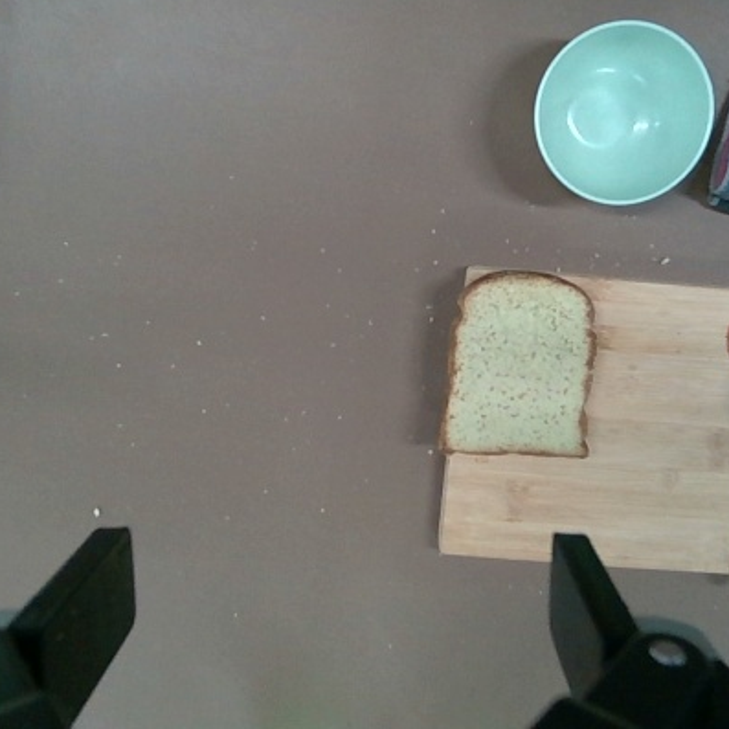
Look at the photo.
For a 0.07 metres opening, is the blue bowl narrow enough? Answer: No.
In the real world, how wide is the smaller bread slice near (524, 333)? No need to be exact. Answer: 0.11 metres wide.
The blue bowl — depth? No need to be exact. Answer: About 0.50 metres from the camera.
